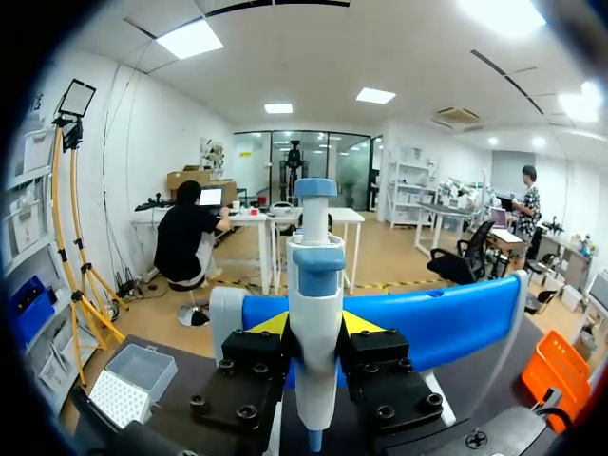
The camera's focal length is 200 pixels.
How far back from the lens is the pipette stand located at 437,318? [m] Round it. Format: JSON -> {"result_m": 0.1}
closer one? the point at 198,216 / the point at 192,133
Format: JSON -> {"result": "point at 198,216"}
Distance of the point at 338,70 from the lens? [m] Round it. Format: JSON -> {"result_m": 2.1}
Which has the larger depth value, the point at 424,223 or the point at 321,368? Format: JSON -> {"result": "point at 424,223"}
